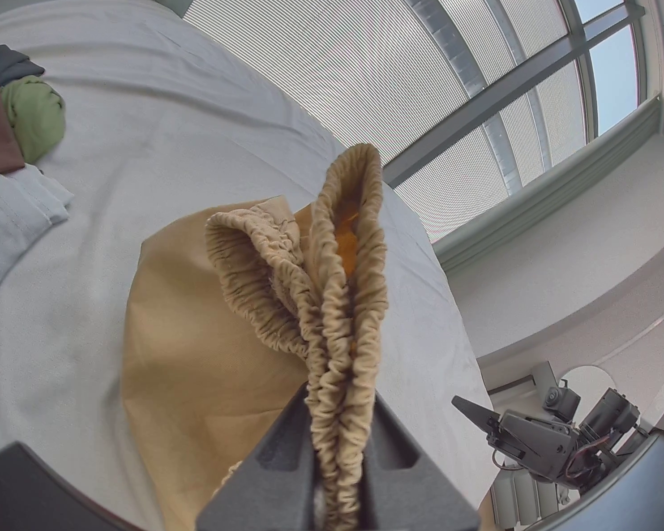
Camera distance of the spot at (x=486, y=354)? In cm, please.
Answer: That's 150.9 centimeters.
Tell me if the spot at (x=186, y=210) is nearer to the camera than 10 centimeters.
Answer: no
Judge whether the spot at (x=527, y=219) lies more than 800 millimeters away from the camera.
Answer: yes
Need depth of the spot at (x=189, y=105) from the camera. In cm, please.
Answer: About 33.4 centimeters from the camera.
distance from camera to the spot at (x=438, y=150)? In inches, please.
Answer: Depth: 45.3 inches.
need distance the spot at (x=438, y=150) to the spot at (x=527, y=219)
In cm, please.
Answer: They're about 98.3 centimeters apart.
